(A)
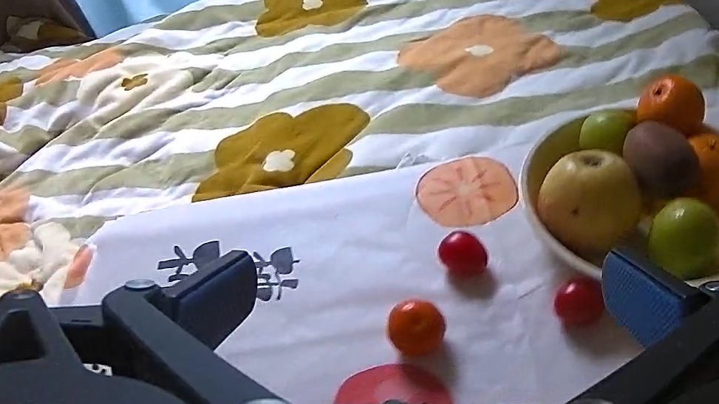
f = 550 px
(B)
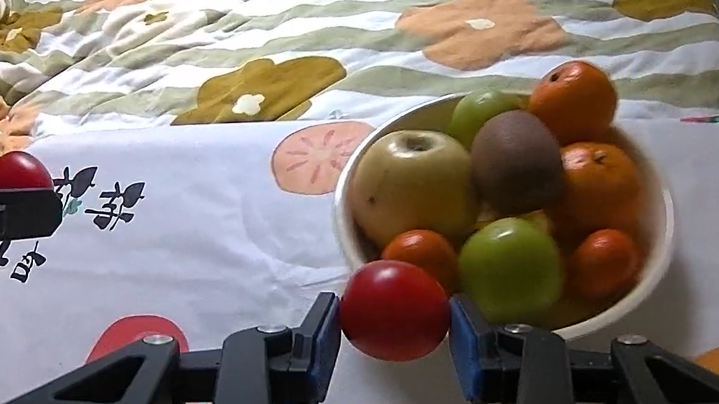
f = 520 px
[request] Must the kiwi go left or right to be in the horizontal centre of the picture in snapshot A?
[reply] Left.
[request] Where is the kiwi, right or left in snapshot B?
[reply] Right.
